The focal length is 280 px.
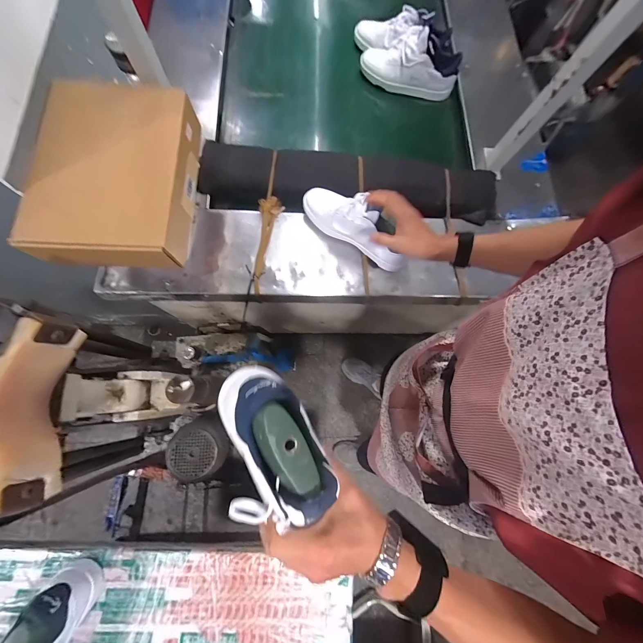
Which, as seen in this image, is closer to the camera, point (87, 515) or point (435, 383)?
point (435, 383)

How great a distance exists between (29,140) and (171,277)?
0.345 m

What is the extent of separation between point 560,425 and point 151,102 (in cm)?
82.3

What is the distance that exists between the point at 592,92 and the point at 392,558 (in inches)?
81.74

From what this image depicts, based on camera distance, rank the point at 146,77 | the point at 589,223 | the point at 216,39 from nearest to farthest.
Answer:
the point at 589,223 < the point at 146,77 < the point at 216,39

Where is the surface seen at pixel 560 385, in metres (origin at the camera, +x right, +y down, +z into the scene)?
(0.188, 0.050, 0.217)

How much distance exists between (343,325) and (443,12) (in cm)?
105.6

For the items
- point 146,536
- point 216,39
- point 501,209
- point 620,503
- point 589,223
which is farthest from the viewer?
point 146,536

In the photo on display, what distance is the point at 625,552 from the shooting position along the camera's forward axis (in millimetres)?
172

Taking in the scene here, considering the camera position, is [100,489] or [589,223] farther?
[100,489]

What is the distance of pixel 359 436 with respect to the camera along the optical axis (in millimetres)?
1305

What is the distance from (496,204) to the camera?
785 millimetres

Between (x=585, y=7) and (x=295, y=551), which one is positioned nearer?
(x=295, y=551)

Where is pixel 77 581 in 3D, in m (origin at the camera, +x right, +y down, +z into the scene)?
(-0.444, 0.472, 0.502)

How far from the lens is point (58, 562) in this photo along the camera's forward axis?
0.529 metres

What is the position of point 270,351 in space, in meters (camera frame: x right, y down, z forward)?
(-0.241, 0.143, 1.296)

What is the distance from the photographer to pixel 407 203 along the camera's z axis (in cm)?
51.0

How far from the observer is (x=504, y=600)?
26.8 cm

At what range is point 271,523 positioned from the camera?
28.7 cm

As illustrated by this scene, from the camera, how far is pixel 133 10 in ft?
1.508

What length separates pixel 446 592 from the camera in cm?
27.1

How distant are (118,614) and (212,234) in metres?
0.806

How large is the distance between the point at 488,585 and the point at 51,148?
0.976 m
